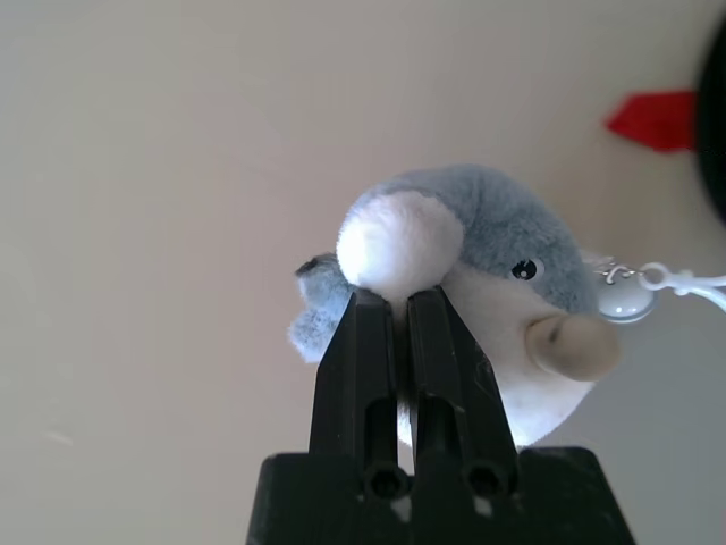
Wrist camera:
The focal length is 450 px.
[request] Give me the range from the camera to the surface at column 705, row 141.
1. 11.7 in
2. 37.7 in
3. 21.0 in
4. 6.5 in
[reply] 4. 6.5 in
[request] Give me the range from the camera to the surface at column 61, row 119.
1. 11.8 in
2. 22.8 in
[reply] 1. 11.8 in
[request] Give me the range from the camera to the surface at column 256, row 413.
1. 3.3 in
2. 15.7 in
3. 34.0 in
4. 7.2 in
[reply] 4. 7.2 in
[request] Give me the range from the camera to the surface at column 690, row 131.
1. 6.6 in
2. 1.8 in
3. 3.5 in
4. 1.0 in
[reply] 1. 6.6 in
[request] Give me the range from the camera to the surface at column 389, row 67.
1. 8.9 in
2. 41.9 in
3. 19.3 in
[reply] 1. 8.9 in
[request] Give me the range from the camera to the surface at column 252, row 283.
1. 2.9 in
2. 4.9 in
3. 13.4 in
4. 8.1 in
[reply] 4. 8.1 in
